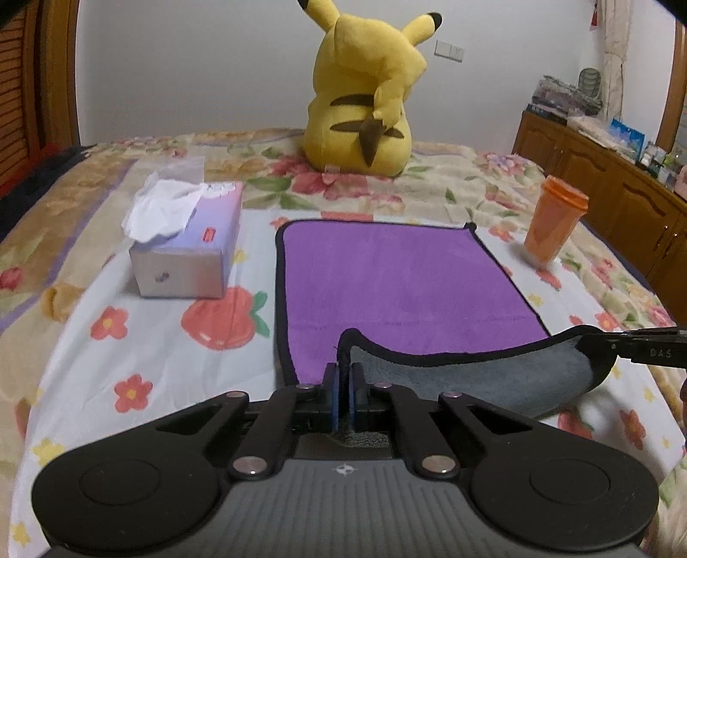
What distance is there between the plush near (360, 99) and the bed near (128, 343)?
Approx. 0.579m.
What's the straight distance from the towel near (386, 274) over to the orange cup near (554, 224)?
Approx. 0.274m.
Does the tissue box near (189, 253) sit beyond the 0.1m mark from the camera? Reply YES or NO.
YES.
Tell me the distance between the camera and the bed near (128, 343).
Approx. 0.223m.
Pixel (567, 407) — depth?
Approx. 0.243m.
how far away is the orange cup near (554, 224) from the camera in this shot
Approx. 0.386m.
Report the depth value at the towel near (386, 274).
Approx. 0.347m.
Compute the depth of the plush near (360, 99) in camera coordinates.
Approx. 0.546m.
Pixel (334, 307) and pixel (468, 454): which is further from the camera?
Pixel (334, 307).
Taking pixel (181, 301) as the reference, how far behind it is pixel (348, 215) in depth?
Approx. 0.180m.
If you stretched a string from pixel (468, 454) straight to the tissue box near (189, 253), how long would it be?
Approx. 0.256m.
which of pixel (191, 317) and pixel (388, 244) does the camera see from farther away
Pixel (388, 244).
